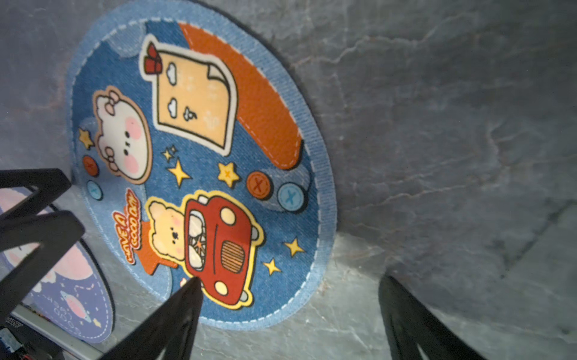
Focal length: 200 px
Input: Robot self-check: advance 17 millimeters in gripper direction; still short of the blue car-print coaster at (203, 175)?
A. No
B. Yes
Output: B. Yes
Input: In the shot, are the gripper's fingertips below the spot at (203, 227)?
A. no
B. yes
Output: B. yes
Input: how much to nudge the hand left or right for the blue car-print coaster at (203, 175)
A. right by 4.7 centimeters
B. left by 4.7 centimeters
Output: B. left by 4.7 centimeters
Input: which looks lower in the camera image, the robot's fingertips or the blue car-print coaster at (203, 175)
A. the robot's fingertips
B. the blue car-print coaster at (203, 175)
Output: A. the robot's fingertips
